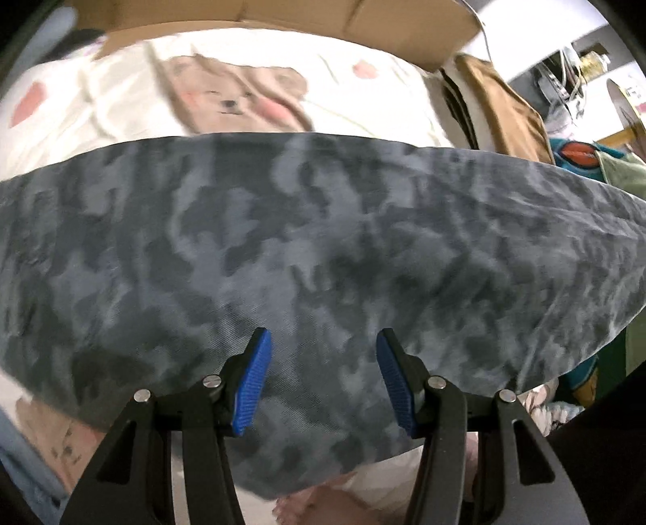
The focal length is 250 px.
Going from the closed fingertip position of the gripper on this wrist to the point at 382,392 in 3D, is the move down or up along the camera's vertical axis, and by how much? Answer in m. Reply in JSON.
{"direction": "down", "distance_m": 0.065}

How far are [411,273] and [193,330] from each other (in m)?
0.17

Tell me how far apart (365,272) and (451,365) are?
0.396 ft

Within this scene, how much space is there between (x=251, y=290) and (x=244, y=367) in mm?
80

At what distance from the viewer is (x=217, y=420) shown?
0.06 m

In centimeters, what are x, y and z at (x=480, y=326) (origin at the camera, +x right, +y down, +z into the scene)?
(15.6, 5.6, 20.7)

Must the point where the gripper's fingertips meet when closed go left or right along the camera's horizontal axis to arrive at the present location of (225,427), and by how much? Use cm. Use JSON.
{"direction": "left", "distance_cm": 3.0}

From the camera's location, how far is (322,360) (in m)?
0.17

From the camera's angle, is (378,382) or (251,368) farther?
(378,382)

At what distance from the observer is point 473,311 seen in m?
0.21

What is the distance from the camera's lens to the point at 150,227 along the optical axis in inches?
5.45

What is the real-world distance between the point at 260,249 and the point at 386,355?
0.11m

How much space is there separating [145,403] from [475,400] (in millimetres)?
116

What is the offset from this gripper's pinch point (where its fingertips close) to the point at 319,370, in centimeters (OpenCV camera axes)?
(-0.2, 3.6, 3.6)

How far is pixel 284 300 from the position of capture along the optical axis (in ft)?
0.55

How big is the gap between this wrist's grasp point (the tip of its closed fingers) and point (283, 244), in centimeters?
7.3

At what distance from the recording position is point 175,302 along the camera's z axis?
141 mm

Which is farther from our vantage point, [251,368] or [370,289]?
[370,289]

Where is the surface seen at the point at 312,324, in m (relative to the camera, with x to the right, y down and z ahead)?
(-0.007, 0.038, 0.171)

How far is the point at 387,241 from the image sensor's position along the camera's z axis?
0.647 ft

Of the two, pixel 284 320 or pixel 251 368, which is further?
pixel 284 320

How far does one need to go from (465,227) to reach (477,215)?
0.03m

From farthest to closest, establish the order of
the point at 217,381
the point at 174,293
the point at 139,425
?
1. the point at 174,293
2. the point at 217,381
3. the point at 139,425

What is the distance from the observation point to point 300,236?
17.9cm

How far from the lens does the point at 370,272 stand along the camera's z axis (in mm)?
192

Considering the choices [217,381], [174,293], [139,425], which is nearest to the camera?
[139,425]

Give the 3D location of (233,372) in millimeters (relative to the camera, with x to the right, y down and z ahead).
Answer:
(-34, 39, 83)
